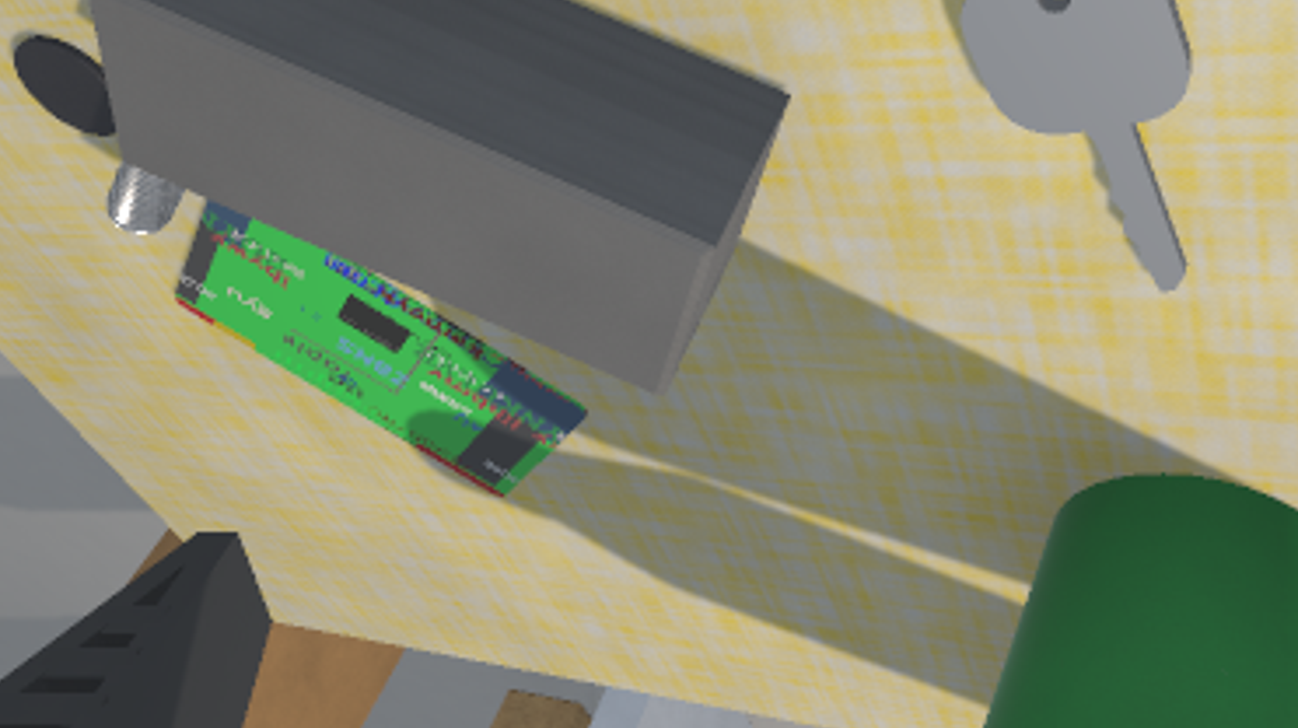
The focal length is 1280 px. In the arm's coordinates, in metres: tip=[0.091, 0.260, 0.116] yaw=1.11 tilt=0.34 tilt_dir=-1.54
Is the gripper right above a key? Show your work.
Key: at (1089, 68)
Where the gripper would land: (984, 65)
Offset right in the image ≈ 0.013 m
Offset up in the image ≈ 0.002 m
Image right, in the arm's axes = (cos(yaw), sin(yaw)) = (cos(1.11), sin(1.11)) = (0.445, 0.896)
Image up, in the arm's axes = (-sin(yaw), cos(yaw)) = (-0.896, 0.445)
Move = offset right × image right + offset up × image up = 0.013 × (0.445, 0.896) + 0.002 × (-0.896, 0.445) = (0.004, 0.013) m
Goal = tip + move = (0.091, 0.260) + (0.004, 0.013) = (0.095, 0.273) m
Distance to move = √(0.004² + 0.013²) = 0.014 m
Lined up (within 0.02 m)? 0.014 < 0.02, so yes
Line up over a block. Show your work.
Block: at (432, 117)
Where the gripper would land: (984, 65)
Offset right in the image ≈ -0.066 m
Offset up in the image ≈ -0.002 m
Image right, in the arm's axes = (cos(yaw), sin(yaw)) = (cos(1.11), sin(1.11)) = (0.445, 0.896)
Image up, in the arm's axes = (-sin(yaw), cos(yaw)) = (-0.896, 0.445)
Move = offset right × image right + offset up × image up = -0.066 × (0.445, 0.896) + (-0.002) × (-0.896, 0.445) = (-0.028, -0.060) m
Goal = tip + move = (0.091, 0.260) + (-0.028, -0.060) = (0.063, 0.200) m
Distance to move = √((-0.028)² + (-0.060)²) = 0.066 m
Lined up already (within 0.02 m)? 0.066 ≥ 0.02, so no
